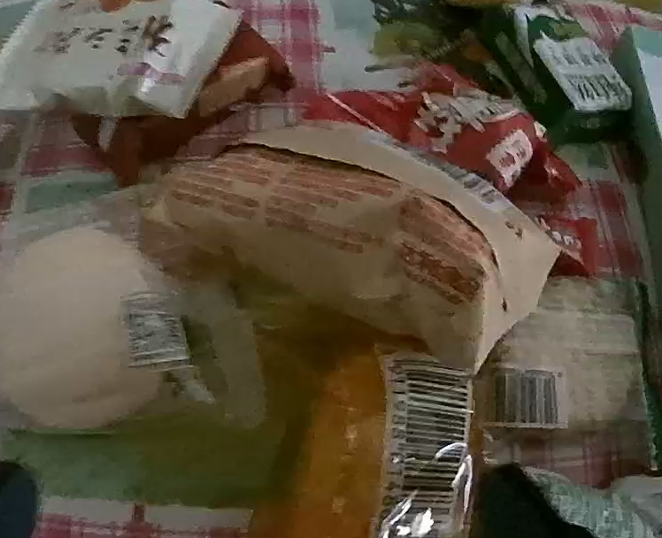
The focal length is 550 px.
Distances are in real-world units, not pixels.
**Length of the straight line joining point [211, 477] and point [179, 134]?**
Approx. 120 millimeters

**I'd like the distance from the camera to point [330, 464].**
Approx. 110 millimeters

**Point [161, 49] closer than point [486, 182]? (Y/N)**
N

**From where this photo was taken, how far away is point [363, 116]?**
Approx. 162 millimeters

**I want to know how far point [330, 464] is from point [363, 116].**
Approx. 103 millimeters

